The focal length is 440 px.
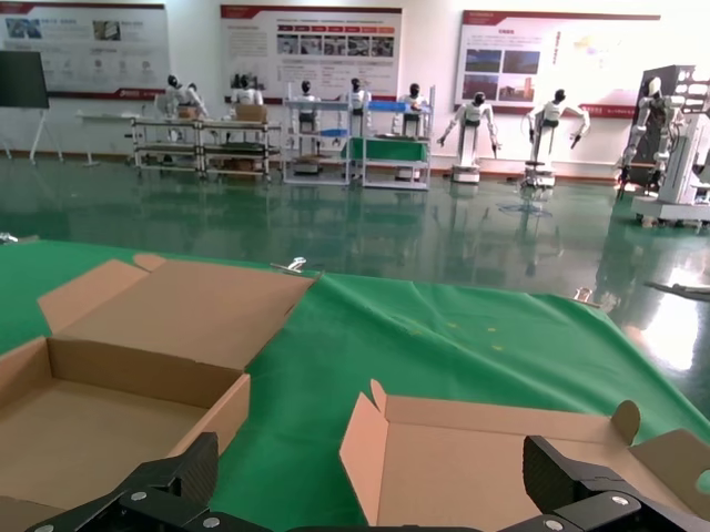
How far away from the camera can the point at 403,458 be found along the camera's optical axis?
364 mm

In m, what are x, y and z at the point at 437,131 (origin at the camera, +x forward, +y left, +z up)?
(5.521, -1.023, 1.737)

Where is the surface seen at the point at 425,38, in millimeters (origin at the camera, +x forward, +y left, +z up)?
(5277, -834, 2808)

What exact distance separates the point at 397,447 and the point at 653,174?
14.278 feet

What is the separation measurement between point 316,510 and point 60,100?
23.542 feet

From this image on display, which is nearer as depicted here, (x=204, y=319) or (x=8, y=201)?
(x=204, y=319)

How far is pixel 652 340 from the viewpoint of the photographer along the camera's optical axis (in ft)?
6.34

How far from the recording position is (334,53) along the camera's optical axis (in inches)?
211.05

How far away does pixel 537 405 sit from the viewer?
0.48 m

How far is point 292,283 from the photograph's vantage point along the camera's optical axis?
0.59 meters

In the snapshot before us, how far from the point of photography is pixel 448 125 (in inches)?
205.62

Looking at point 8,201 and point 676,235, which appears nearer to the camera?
point 676,235

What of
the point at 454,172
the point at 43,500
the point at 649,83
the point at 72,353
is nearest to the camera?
the point at 43,500

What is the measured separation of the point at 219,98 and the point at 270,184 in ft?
4.96

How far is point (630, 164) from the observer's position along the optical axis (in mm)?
4019

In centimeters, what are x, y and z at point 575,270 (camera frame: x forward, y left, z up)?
(275.9, -139.1, -2.1)

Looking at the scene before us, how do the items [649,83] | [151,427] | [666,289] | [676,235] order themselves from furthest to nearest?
[649,83]
[676,235]
[666,289]
[151,427]

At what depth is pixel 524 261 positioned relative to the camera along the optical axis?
292.9 cm

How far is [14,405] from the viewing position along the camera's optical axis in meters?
0.44

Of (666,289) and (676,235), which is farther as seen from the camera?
(676,235)

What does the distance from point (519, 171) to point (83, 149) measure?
19.201 feet

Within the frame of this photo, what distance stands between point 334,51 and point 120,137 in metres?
3.10

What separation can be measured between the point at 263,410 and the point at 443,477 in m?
0.20
